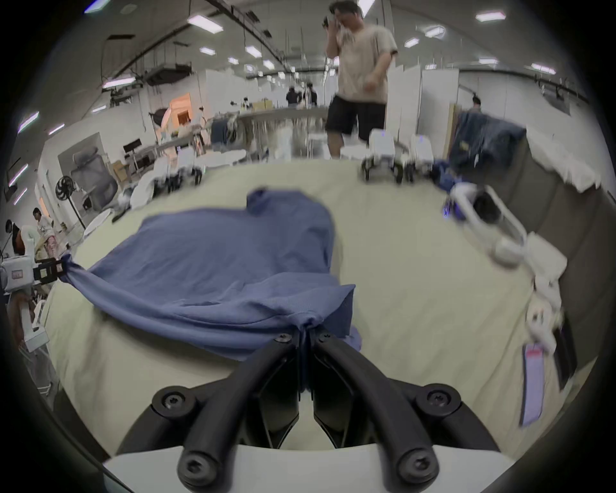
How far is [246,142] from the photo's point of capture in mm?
2122

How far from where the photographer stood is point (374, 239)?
0.361 meters

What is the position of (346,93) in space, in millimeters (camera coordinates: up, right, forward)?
(1113, 276, 1003)

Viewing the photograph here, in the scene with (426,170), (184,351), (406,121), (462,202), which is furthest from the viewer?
(406,121)

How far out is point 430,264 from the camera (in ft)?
0.985

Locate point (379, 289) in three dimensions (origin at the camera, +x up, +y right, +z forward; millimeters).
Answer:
(-68, 113, 271)

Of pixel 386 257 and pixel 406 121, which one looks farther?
pixel 406 121

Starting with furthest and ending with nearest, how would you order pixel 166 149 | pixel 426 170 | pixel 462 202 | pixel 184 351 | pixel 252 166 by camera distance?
pixel 166 149
pixel 252 166
pixel 426 170
pixel 462 202
pixel 184 351

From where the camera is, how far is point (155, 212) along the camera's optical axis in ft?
1.785

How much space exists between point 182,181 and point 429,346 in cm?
107.2

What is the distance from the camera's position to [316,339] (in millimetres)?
83

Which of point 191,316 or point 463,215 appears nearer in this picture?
point 191,316

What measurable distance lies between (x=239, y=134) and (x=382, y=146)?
214.9cm

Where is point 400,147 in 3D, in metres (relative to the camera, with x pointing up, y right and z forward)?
(2.145, 1.989, 3.223)

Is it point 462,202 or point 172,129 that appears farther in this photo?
point 172,129

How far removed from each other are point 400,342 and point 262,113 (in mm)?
2290

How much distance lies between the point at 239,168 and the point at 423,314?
0.908 meters

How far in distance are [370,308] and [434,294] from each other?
12.1 centimetres

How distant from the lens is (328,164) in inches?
29.21

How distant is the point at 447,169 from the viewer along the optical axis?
612 millimetres

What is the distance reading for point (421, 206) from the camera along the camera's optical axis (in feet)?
1.509

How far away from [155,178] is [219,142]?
1.509 metres

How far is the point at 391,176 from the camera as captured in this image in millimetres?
636
